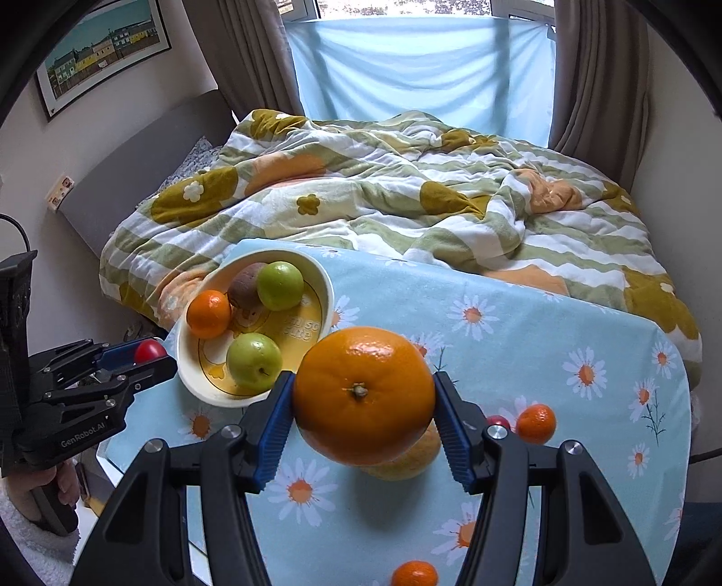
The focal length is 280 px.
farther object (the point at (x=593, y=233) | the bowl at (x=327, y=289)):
the point at (x=593, y=233)
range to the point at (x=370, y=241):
0.580m
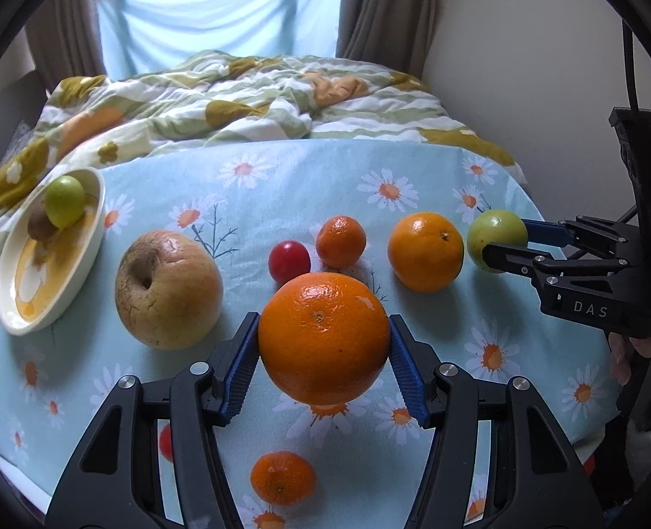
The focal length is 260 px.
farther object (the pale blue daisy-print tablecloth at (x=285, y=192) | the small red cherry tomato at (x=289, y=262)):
the pale blue daisy-print tablecloth
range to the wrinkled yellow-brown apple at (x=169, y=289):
0.113m
